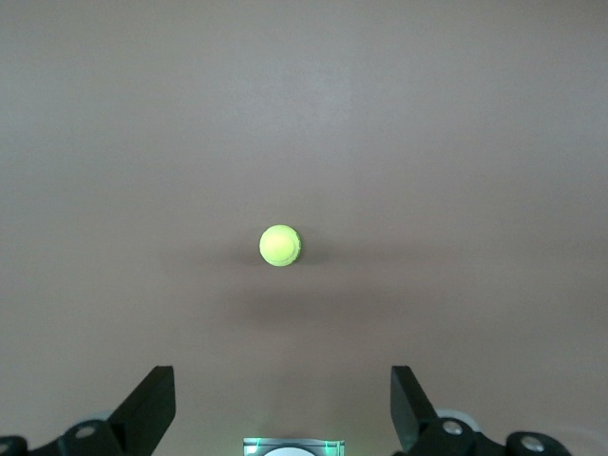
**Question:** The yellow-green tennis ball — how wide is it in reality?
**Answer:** ~6.5 cm

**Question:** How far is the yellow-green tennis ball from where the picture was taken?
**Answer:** ~57.6 cm

